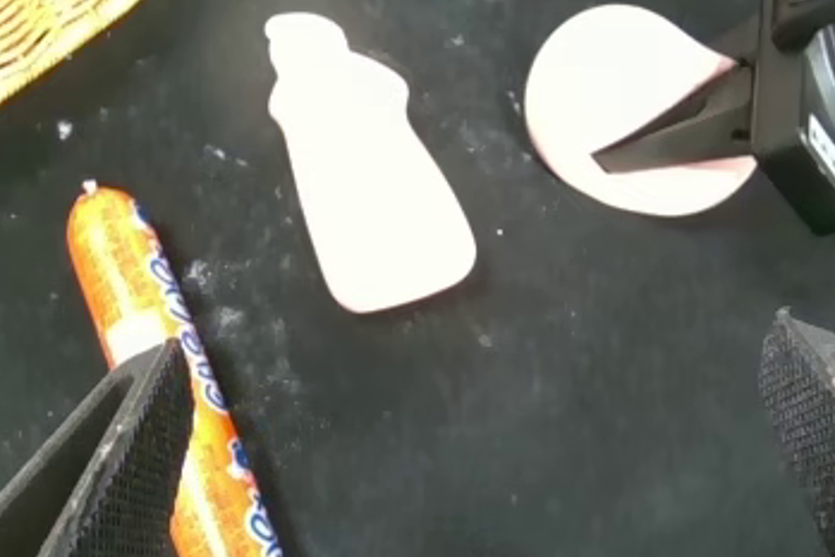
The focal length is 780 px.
3 centimeters wide hole, the white bottle seen at (388,225) pass or not

nope

